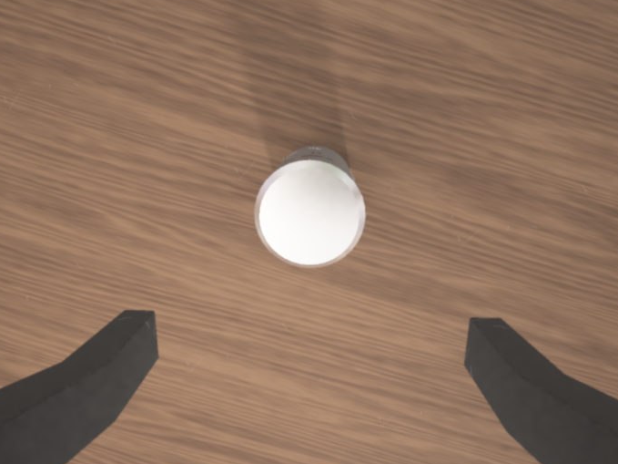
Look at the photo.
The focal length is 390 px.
In camera coordinates, the spot at 432,312 has a depth of 37.5 cm.
The distance from the camera to the spot at 423,336 exceeds that to the spot at 592,46 by 7.8 cm.
The segment joining the spot at 592,46 and the can @ 310,209 has a length of 26.9 cm.
The distance between the lens and the can @ 310,209 is 22.6 cm.
The depth at the spot at 365,256 is 36.2 cm.
Looking at the spot at 531,129 and the spot at 354,444, the one further back is the spot at 354,444.
The estimated depth of the spot at 509,16 from the camera is 30.1 cm.
